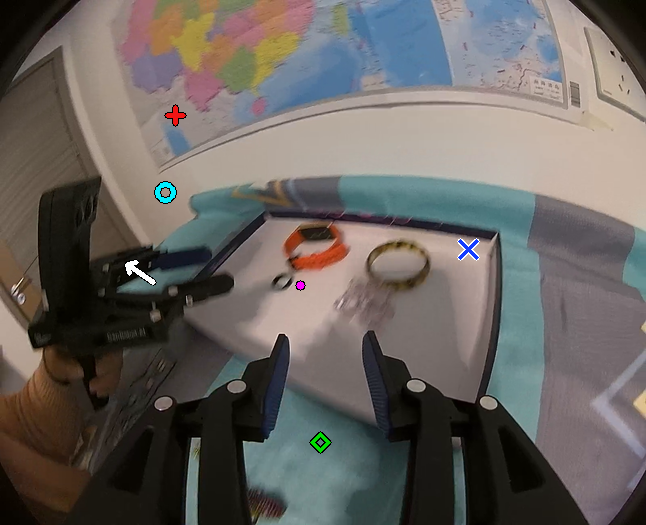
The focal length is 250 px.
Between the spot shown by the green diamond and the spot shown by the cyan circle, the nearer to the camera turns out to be the spot shown by the green diamond.
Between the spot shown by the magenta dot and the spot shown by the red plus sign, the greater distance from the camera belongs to the spot shown by the red plus sign.
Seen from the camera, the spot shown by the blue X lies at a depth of 212 mm.
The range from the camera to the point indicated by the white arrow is 164 mm.
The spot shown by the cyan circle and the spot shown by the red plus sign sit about 336 mm from each other.
